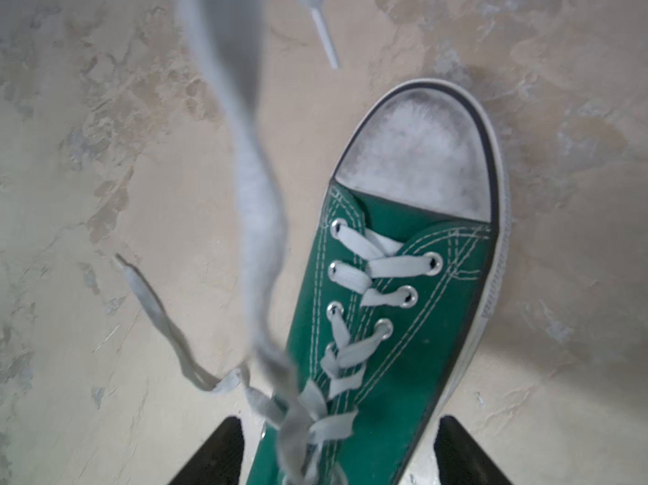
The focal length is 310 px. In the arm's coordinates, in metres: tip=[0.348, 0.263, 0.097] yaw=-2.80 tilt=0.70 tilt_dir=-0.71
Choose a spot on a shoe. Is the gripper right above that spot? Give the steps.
Shoe: pixel (401, 283)
Going straight down, the gripper lands at: (377, 395)
Gap right in the picture ≈ 0.012 m
Gap up in the picture ≈ 0.047 m
Picture right, in the arm's axes = (cos(yaw), sin(yaw)) = (cos(-2.80), sin(-2.80)) = (-0.942, -0.335)
Picture up, in the arm's axes = (-sin(yaw), cos(yaw)) = (0.335, -0.942)
Move = gap right × picture right + gap up × picture up = 0.012 × (-0.942, -0.335) + 0.047 × (0.335, -0.942) = (0.004, -0.048) m
Target = tip + move = (0.348, 0.263) + (0.004, -0.048) = (0.352, 0.215) m
Length of the move = √(0.004² + (-0.048)²) = 0.048 m
Lined up (within 0.02 m)? 0.048 ≥ 0.02, so no
